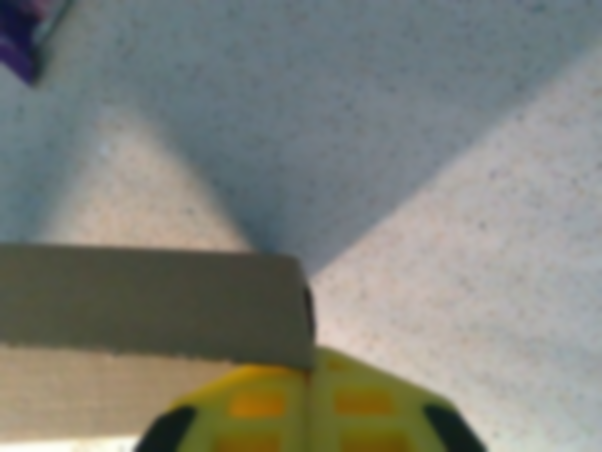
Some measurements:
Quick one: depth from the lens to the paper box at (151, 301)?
8.8 cm
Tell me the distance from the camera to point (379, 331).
24.6 cm
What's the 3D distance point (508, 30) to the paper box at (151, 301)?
24.1 cm
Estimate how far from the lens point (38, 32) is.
23.4 cm
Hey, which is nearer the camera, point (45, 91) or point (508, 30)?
Point (508, 30)
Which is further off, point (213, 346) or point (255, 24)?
Point (255, 24)
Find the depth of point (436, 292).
23.8 cm
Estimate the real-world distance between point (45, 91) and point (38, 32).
3.6 cm
